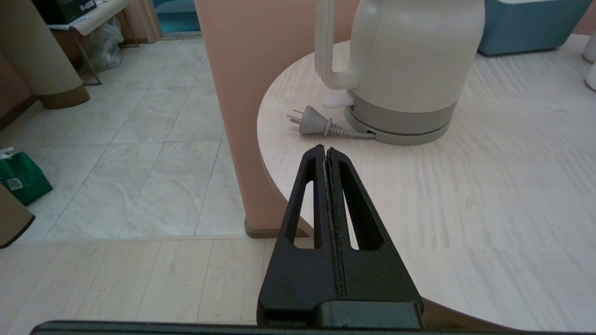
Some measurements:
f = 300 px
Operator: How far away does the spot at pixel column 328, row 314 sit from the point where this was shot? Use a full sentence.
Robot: The picture puts the spot at pixel column 328, row 314 at a depth of 63 mm.
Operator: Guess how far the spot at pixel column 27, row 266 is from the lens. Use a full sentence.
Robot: The distance between the lens and the spot at pixel column 27, row 266 is 1060 mm.
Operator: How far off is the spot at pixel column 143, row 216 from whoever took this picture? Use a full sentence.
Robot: The distance between the lens and the spot at pixel column 143, row 216 is 1177 mm.
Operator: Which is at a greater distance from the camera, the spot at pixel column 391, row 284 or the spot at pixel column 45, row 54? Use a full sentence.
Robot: Looking at the spot at pixel column 391, row 284 and the spot at pixel column 45, row 54, the one further back is the spot at pixel column 45, row 54.
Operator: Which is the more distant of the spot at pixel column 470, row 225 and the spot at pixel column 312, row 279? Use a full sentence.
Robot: From the camera's viewpoint, the farther of the spot at pixel column 470, row 225 and the spot at pixel column 312, row 279 is the spot at pixel column 470, row 225.
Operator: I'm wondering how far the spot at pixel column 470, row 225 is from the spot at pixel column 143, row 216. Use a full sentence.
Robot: A straight line from the spot at pixel column 143, row 216 to the spot at pixel column 470, row 225 would be 1194 mm long.
